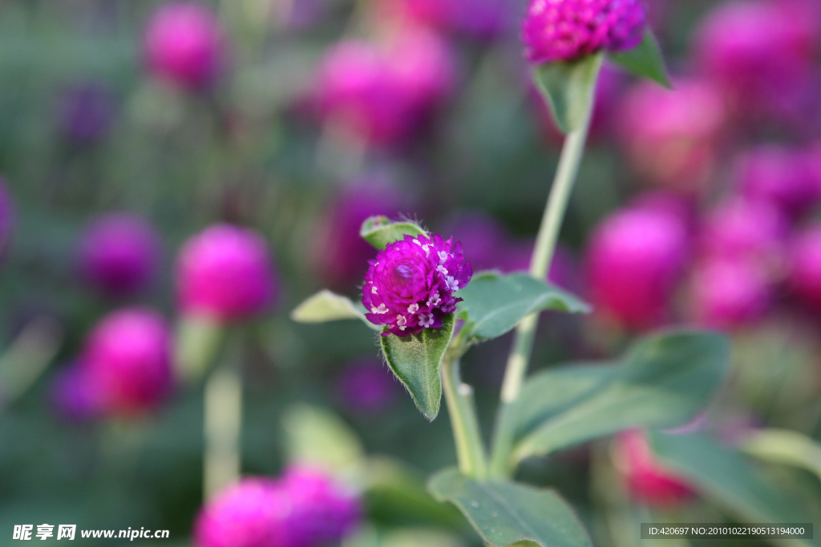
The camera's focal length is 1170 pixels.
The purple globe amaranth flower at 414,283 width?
20 millimetres
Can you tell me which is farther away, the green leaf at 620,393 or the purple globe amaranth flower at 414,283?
the green leaf
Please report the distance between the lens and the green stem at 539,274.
245 millimetres
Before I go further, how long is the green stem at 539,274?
81 millimetres
